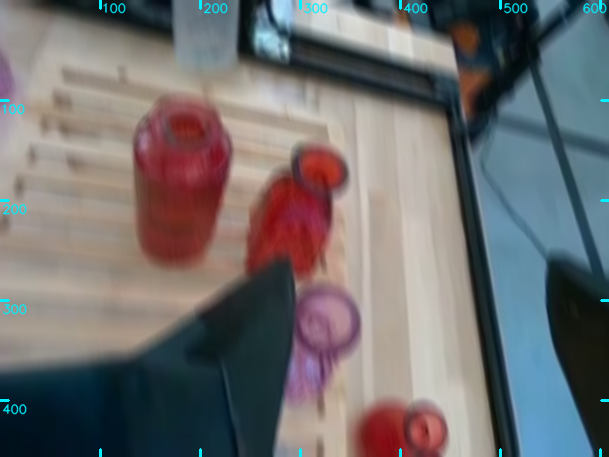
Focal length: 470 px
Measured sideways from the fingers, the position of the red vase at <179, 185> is 118 millimeters left.
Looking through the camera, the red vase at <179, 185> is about 255 millimeters away.
